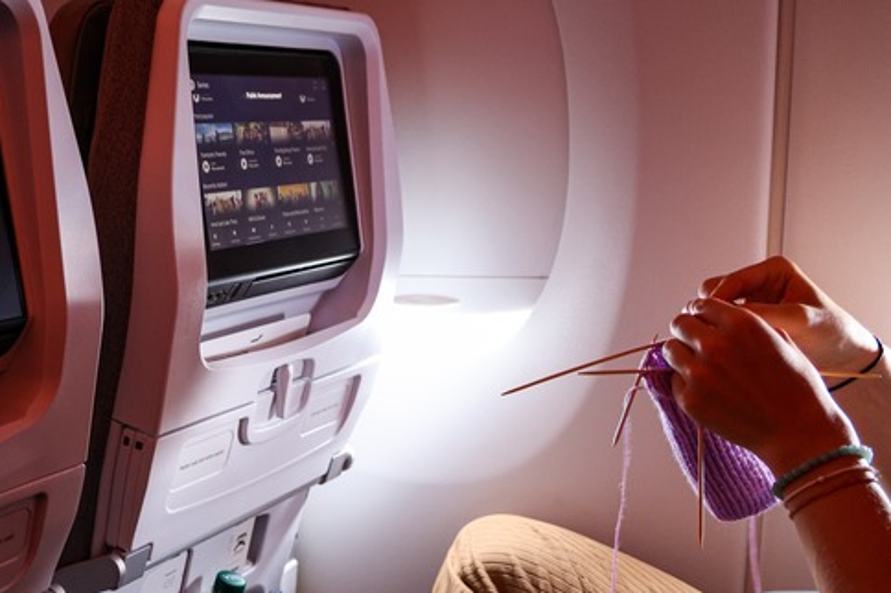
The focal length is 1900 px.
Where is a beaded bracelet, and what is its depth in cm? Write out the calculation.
Location: (820, 463)
Endpoints: (772, 485), (866, 446)
Span in the image = √((866 - 772)² + (485 - 446)²) = 102 px
True span ≈ 6.0 cm
Depth = focal length × true span / span in the image = 1900 × 6.0 / 102 = 111.8 cm
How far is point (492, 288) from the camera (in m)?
1.684
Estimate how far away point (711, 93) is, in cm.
151.5
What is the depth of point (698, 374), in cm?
115.2
